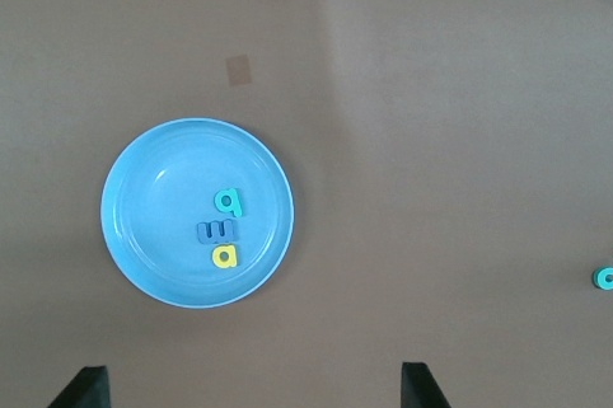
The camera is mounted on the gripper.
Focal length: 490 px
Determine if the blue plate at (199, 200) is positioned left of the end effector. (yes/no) Yes.
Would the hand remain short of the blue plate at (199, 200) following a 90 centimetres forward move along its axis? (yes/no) No.
